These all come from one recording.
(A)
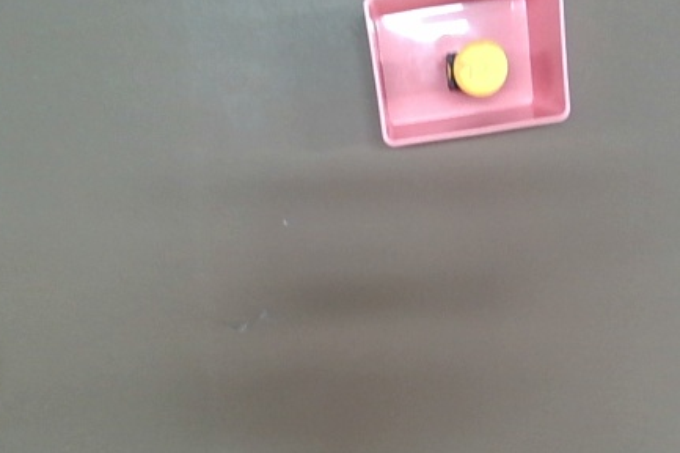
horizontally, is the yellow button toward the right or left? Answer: right
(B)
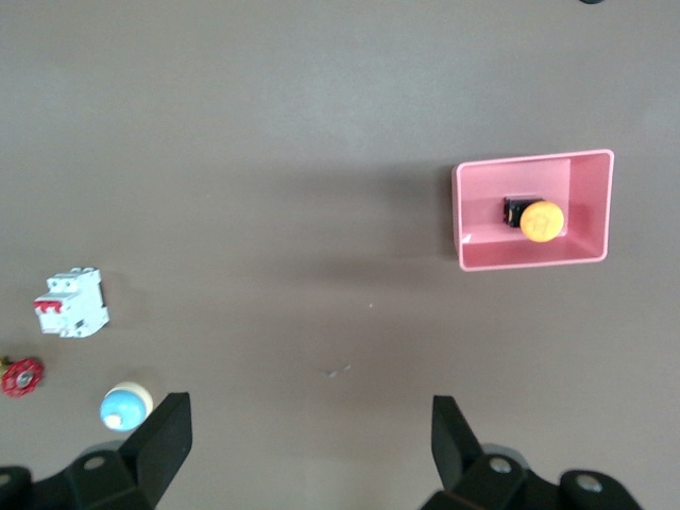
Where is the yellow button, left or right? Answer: right
